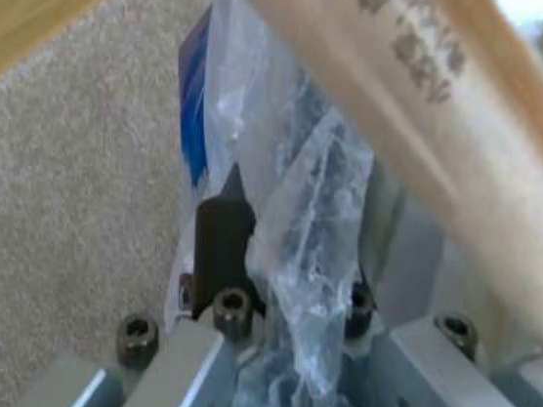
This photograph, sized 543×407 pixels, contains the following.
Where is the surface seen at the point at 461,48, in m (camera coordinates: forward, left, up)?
(0.069, -0.026, 0.016)

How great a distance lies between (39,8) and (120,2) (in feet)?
0.32

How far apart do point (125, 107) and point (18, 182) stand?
115 mm

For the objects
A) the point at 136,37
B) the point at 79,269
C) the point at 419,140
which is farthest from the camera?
the point at 136,37

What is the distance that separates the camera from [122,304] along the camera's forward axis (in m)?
0.41

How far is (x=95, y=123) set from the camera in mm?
446

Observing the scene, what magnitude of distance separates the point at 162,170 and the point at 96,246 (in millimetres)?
85

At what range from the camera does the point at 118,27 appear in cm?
48.0

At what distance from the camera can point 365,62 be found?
7.0 centimetres

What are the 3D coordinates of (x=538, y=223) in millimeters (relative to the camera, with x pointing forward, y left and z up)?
(77, -40, -2)

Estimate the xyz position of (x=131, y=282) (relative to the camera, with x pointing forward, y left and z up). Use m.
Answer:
(0.421, 0.127, -0.054)

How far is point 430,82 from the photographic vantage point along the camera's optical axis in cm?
7.0

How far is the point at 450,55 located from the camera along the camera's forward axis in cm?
6.9

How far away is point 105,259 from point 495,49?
0.40 metres

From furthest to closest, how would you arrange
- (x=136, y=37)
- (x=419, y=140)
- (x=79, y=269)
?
1. (x=136, y=37)
2. (x=79, y=269)
3. (x=419, y=140)

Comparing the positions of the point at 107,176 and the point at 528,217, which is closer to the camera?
the point at 528,217

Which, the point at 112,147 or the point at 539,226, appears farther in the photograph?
the point at 112,147

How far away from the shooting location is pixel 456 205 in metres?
0.08

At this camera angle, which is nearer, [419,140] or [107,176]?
[419,140]

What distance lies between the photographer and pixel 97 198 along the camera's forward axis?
42.9 cm

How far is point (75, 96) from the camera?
446 mm

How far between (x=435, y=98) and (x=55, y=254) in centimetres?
39.8
